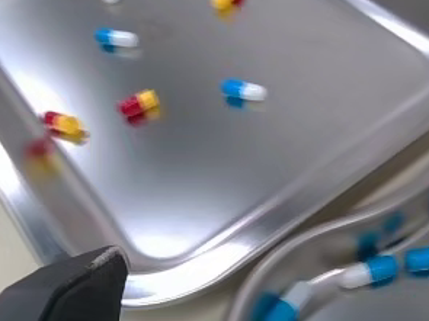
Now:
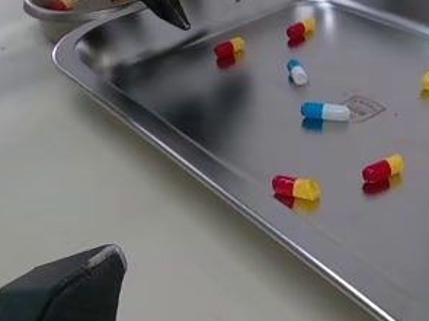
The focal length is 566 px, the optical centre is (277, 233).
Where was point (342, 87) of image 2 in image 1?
[149, 6]
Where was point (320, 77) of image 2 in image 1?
out of view
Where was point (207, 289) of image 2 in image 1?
out of view
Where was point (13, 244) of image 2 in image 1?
out of view
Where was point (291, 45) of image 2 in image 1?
out of view
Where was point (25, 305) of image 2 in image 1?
on the gripper
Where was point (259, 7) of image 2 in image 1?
out of view
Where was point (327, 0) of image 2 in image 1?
out of view
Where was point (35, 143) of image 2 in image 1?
out of view
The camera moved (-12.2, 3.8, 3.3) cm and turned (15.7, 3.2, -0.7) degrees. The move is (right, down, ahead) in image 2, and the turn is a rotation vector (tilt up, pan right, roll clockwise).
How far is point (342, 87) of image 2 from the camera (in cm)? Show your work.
Same point in image 1: (149, 6)
Lens distortion: small
Corrected for the turn = (149, 6) rotated by (-15.7, -3.2, 0.7) degrees = (127, 169)
Shift in x = 127 - 342 = -215 px
Pixels from centre = 127 - 277 = -150 px
Depth = (focal length * move right - pixels from centre * move ahead) / shift = (566 * (-12.2) - (-150) * 3.3) / (-215) = (-6905.2 - (-495)) / (-215) = -6410.2 / (-215) = 29.8 cm
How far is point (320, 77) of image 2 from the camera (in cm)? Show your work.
Same point in image 1: out of view, so can't triangulate
Depth ≈ 30.3 cm
